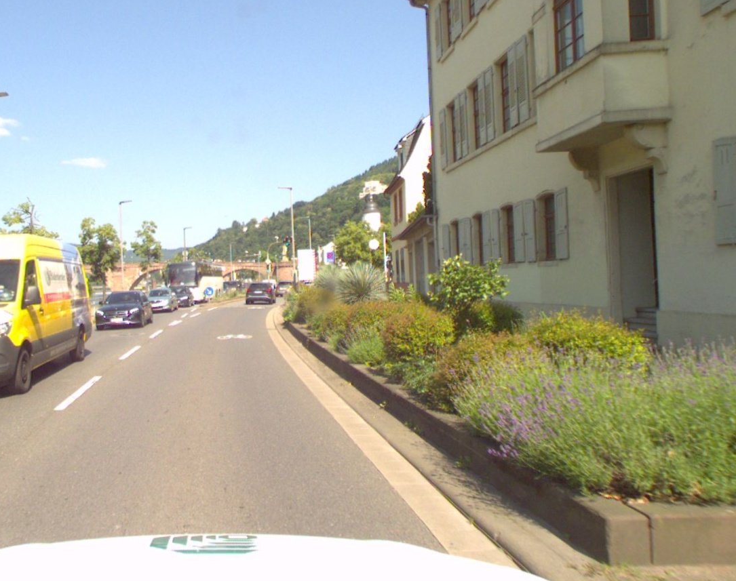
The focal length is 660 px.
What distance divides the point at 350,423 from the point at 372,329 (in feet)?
11.7

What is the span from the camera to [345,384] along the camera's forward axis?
9520 millimetres

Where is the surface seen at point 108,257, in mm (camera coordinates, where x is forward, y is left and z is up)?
(43141, 18093, 2283)

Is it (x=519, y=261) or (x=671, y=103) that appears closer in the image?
(x=671, y=103)

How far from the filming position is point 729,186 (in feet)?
35.0

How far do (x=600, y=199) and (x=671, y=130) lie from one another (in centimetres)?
229

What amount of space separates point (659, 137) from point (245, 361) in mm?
7812

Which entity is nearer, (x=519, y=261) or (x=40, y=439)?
(x=40, y=439)

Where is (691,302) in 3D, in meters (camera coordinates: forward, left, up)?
(11.62, -4.64, -0.18)

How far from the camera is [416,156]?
38590 mm

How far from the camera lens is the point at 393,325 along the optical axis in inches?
335

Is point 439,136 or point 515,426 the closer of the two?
point 515,426

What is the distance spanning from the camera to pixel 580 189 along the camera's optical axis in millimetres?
14724

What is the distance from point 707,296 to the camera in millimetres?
11260

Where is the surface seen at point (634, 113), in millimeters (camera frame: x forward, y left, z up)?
(11776, -3938, 2751)

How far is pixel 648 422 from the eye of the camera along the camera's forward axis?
4188 mm

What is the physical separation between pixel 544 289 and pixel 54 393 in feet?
37.3

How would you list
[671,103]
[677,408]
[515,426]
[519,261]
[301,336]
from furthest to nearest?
[519,261] → [301,336] → [671,103] → [515,426] → [677,408]

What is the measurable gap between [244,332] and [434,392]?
48.7ft

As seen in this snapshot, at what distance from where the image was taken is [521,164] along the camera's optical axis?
17372 millimetres

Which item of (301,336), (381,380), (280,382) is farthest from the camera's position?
(301,336)

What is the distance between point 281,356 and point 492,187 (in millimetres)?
8703

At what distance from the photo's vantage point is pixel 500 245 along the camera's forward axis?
18924 mm
